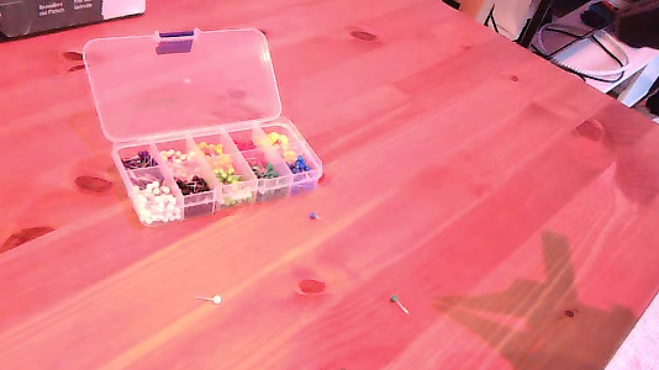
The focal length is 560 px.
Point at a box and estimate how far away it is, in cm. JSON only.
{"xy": [186, 100], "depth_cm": 40.3}
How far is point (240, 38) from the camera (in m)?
0.41
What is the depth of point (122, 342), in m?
0.28
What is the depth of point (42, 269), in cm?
30.1
